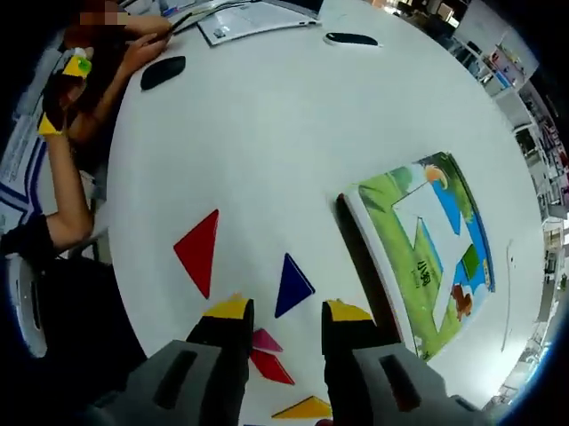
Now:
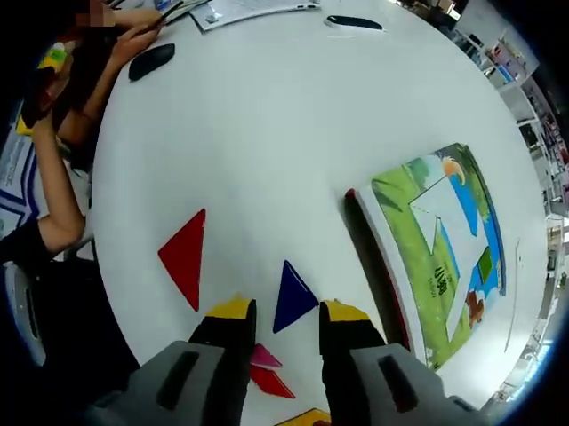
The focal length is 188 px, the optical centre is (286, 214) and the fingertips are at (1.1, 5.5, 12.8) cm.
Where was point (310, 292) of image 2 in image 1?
[307, 281]
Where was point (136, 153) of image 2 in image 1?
[152, 158]
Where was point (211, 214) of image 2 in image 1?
[223, 213]
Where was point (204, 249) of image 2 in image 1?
[216, 245]
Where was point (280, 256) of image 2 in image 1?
[281, 251]
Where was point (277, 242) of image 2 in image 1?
[279, 239]
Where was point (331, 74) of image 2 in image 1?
[327, 89]
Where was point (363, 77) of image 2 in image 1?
[356, 92]
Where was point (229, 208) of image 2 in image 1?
[238, 208]
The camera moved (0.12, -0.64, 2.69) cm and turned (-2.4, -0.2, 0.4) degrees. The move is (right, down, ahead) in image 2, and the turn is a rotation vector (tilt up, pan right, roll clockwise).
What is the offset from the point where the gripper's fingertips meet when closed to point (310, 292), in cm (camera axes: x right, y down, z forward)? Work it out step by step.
In image 1: (307, 281)
Lens distortion: small
Corrected for the turn = (307, 281) rotated by (2.4, 0.2, -0.4) degrees = (308, 272)
Parallax in y = 272 − 292 = -20 px
Pixels from centre = 272 − 214 = 58 px
Depth = (focal length × move down − pixels from centre × move ahead) ÷ parallax = (188 × (-0.64) − 58 × 2.69) ÷ (-20) = (-120.32 − 156.02) ÷ (-20) = -276.34 ÷ (-20) = 13.8 cm
Right of the camera ≈ 1.8 cm
Down from the camera ≈ 6.2 cm
From the fingertips = (right, down, depth) − fingertips = (1.8, 6.2, 13.8) − (1.1, 5.5, 12.8) = (0.7, 0.7, 1.0) cm
Between the fingers? maybe
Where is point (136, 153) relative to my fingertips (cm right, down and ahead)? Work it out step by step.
In image 1: (152, 158)
Lens distortion: too large to triangulate
Estimated depth ≈ 15.1 cm
Right of the camera ≈ -16.7 cm
Down from the camera ≈ -6.7 cm
From the fingertips = (right, down, depth) − fingertips = (-16.7, -6.7, 15.1) − (1.1, 5.5, 12.8) = (-17.8, -12.2, 2.3) cm
Between the fingers? no
